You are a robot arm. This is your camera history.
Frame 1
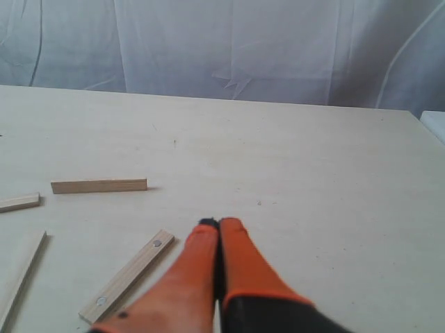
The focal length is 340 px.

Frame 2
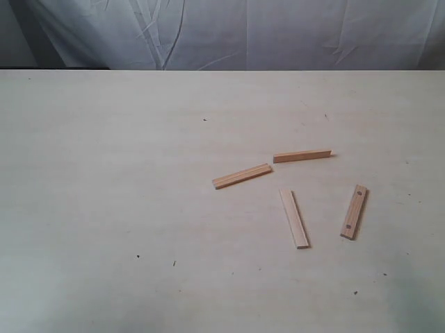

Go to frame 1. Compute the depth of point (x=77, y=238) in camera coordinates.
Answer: Point (x=77, y=238) is at a depth of 357 mm.
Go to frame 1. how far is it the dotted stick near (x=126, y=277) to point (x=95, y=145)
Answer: distance from the dotted stick near (x=126, y=277) to point (x=95, y=145) is roughly 252 mm
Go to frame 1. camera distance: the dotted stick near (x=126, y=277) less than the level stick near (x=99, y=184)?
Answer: Yes.
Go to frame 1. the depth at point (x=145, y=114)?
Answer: From where the picture was taken, point (x=145, y=114) is about 610 mm away.
